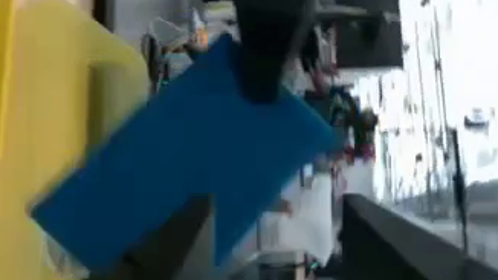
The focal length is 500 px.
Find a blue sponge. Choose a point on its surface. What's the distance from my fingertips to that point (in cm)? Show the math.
Where the fingertips would meet: pixel (280, 212), depth ≈ 10.9 cm
Blue sponge: pixel (206, 143), depth ≈ 18.7 cm
Ahead = object depth - fingertip depth = 18.7 - 10.9 = 7.8 cm
Right of the fingertips ≈ -2.0 cm
Down from the fingertips ≈ -1.3 cm
Straight-line distance = √(ahead² + right² + down²) = √(7.8² + (-2.0)² + (-1.3)²) = 8.2 cm
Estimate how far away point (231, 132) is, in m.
0.19
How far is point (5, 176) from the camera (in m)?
0.39
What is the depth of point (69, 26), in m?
0.42
